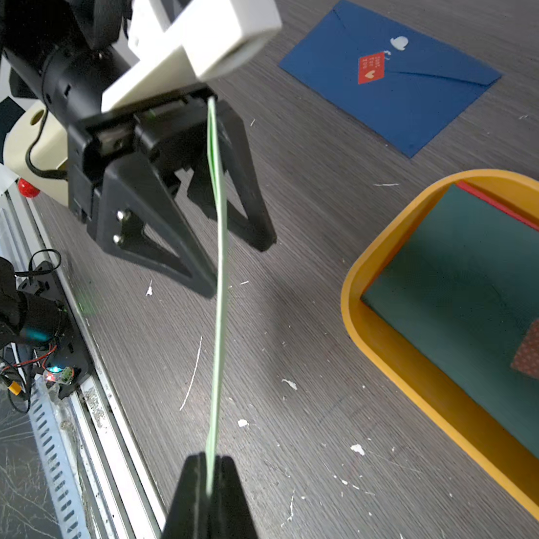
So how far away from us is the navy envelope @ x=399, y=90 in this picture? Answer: The distance between the lens and the navy envelope @ x=399, y=90 is 360 millimetres.
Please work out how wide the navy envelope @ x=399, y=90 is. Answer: For the navy envelope @ x=399, y=90, the width is 114 millimetres.
